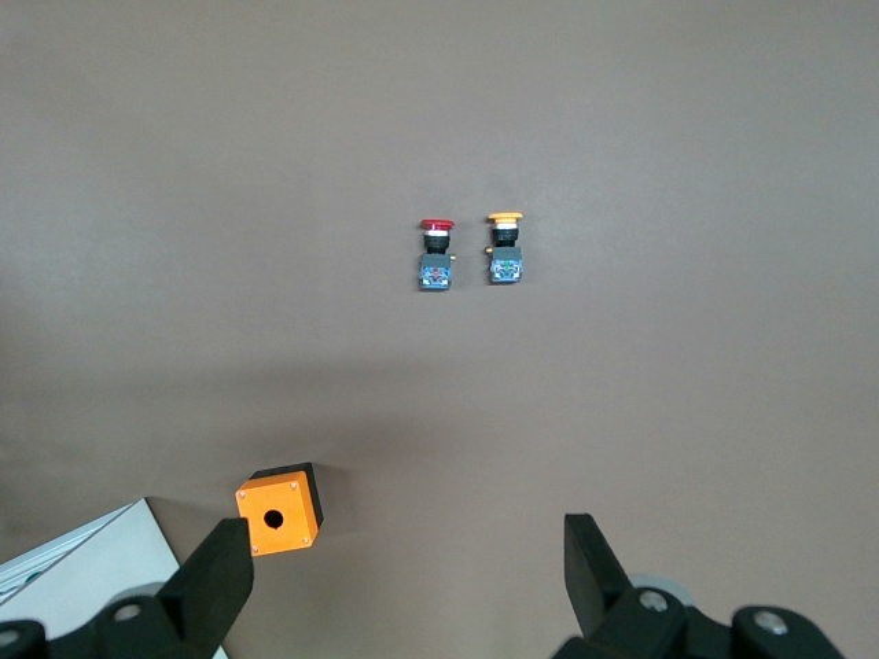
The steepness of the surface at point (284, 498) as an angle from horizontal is 2 degrees.
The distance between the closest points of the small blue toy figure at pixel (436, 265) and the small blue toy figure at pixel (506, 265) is 4 cm.
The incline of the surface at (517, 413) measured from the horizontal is 0 degrees.
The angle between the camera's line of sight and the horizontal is 84 degrees.
